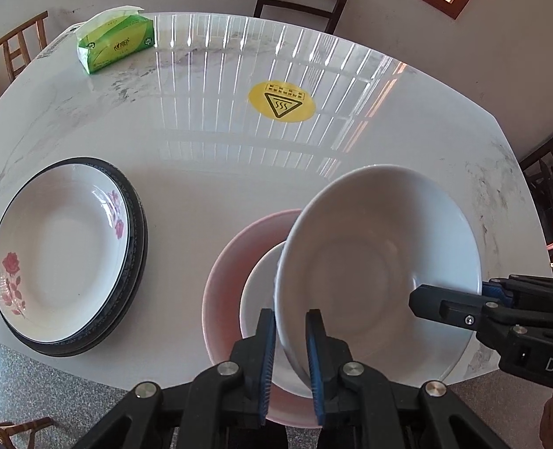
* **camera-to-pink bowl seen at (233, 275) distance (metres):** 0.166
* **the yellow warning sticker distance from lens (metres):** 0.361
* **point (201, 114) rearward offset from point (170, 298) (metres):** 0.099
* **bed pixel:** No bed in this image.
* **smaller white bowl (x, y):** (259, 293)
